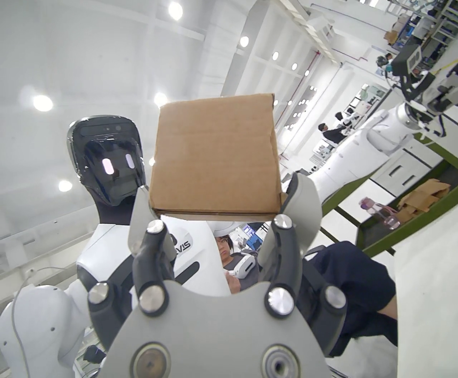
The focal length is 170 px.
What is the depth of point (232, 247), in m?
1.157
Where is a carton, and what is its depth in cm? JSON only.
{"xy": [214, 153], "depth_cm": 10.4}
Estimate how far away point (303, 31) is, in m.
4.800
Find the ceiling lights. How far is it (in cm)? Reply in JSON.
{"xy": [42, 102], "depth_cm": 251.9}
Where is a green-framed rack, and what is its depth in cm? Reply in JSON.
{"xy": [380, 245], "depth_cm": 64.8}
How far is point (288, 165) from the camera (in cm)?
674.5
